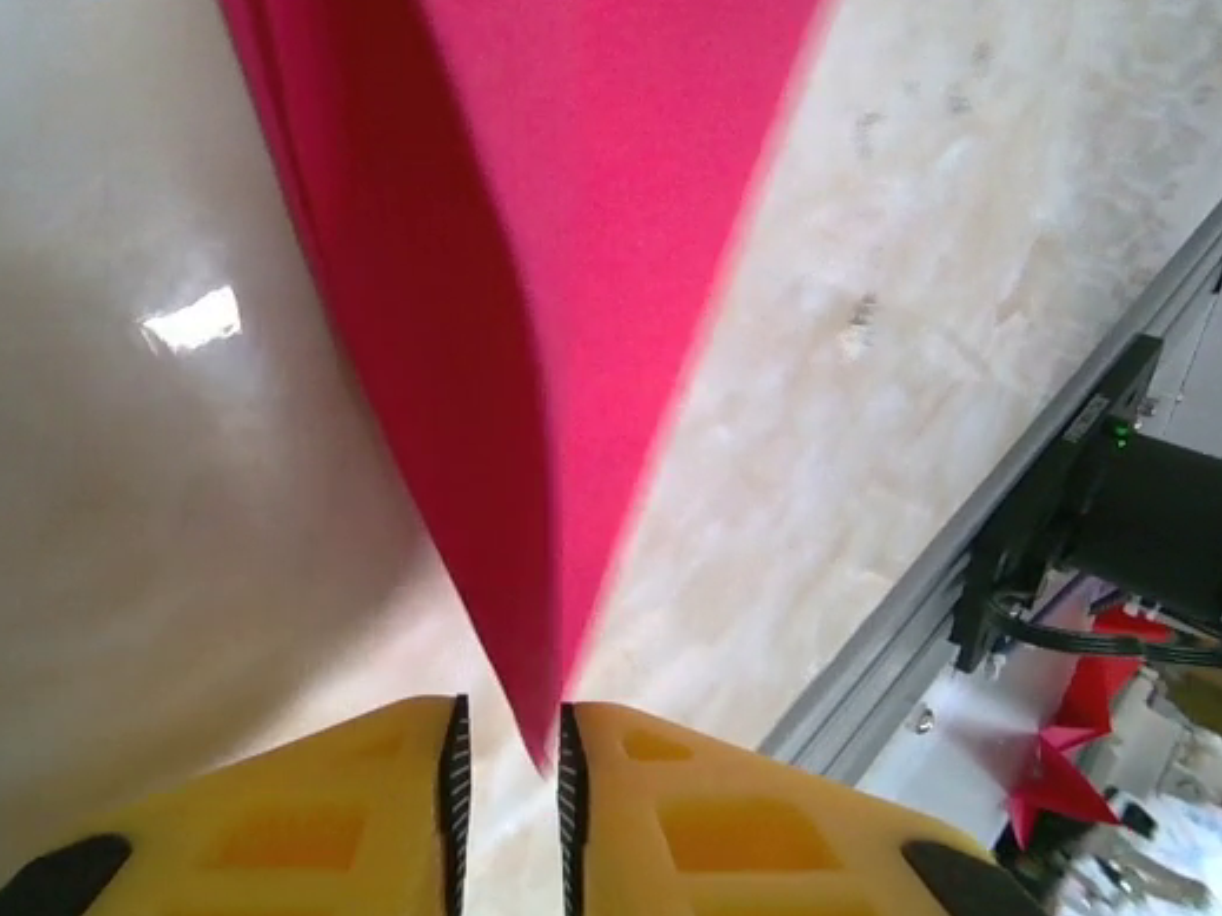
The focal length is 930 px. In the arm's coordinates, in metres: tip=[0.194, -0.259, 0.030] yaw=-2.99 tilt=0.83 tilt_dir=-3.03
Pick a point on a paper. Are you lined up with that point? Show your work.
Paper: at (552, 189)
Going straight down, the gripper lands at: (385, 649)
Gap right in the image ≈ 0.016 m
Gap up in the image ≈ 0.051 m
Image right, in the arm's axes = (cos(yaw), sin(yaw)) = (cos(-2.99), sin(-2.99)) = (-0.989, -0.151)
Image up, in the arm's axes = (-sin(yaw), cos(yaw)) = (0.151, -0.989)
Move = gap right · image right + gap up · image up = 0.016 · (-0.989, -0.151) + 0.051 · (0.151, -0.989) = (-0.008, -0.053) m
Goal = tip + move = (0.194, -0.259) + (-0.008, -0.053) = (0.186, -0.312) m
Distance to move = √((-0.008)² + (-0.053)²) = 0.054 m
Lined up (within 0.02 m)? 0.054 ≥ 0.02, so no
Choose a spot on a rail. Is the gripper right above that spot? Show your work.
Rail: at (931, 587)
Going straight down, the gripper lands at: (385, 649)
Gap right in the image ≈ 0.213 m
Gap up in the image ≈ -0.115 m (measured parallel to the ground, though from here the point appears above the landing spot)
Image right, in the arm's axes = (cos(yaw), sin(yaw)) = (cos(-2.99), sin(-2.99)) = (-0.989, -0.151)
Image up, in the arm's axes = (-sin(yaw), cos(yaw)) = (0.151, -0.989)
Move = gap right · image right + gap up · image up = 0.213 · (-0.989, -0.151) + (-0.115) · (0.151, -0.989) = (-0.228, 0.082) m
Goal = tip + move = (0.194, -0.259) + (-0.228, 0.082) = (-0.034, -0.177) m
Distance to move = √((-0.228)² + 0.082²) = 0.242 m
Lined up (within 0.02 m)? 0.242 ≥ 0.02, so no
